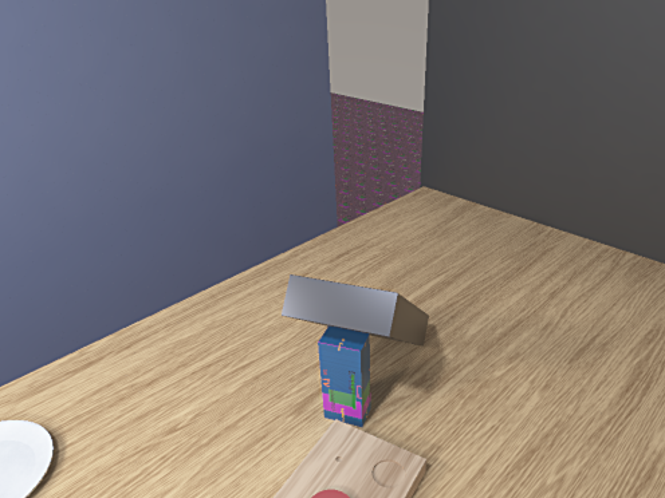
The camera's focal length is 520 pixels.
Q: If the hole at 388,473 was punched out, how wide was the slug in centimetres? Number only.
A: 3.7
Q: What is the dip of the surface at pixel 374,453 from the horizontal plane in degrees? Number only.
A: 0
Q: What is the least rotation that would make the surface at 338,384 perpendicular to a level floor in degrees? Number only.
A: 0
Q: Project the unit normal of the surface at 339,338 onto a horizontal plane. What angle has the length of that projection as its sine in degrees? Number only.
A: 0
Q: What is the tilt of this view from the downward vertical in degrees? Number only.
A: 61
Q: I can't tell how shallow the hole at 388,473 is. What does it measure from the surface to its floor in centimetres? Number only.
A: 0.3
